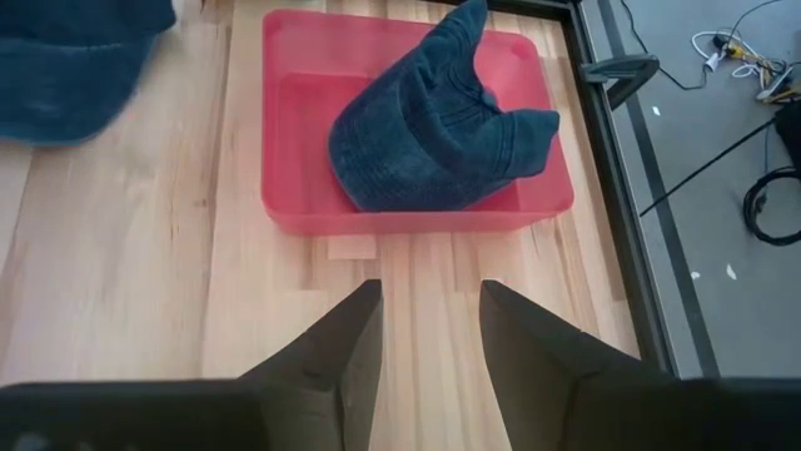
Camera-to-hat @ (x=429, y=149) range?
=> 0.302 metres
